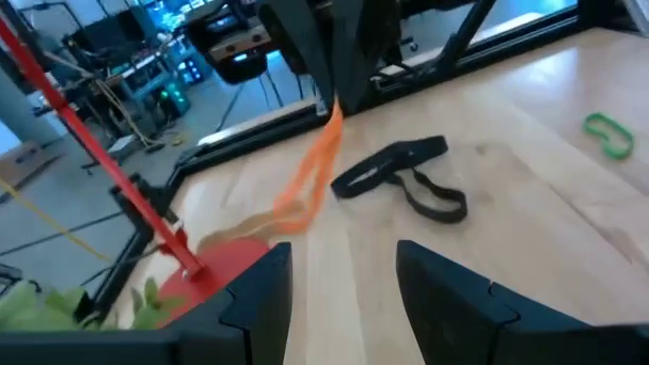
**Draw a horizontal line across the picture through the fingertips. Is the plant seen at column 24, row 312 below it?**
yes

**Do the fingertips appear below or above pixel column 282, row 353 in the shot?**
above

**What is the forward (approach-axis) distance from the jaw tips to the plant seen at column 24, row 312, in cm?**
4.0 cm

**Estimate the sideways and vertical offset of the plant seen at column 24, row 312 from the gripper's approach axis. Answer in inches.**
left by 5.9 in, then down by 2.2 in

